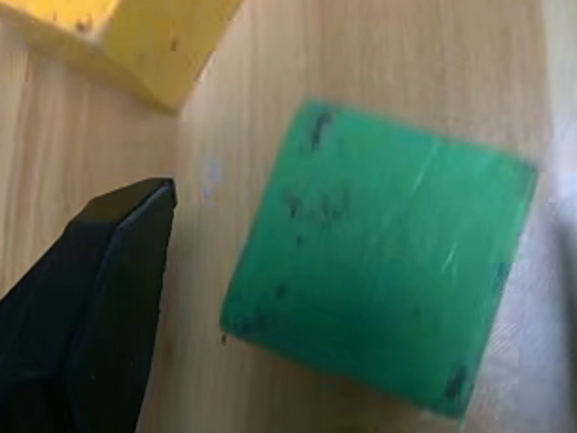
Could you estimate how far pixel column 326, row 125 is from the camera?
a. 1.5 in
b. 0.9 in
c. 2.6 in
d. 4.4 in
d. 4.4 in
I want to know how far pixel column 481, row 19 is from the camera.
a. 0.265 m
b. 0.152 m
b. 0.152 m
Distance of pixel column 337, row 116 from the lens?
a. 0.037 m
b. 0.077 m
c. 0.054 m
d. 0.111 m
d. 0.111 m
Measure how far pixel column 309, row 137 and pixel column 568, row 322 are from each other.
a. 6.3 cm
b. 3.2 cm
a. 6.3 cm
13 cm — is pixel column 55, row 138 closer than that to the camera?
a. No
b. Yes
a. No
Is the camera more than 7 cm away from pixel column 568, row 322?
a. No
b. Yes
b. Yes
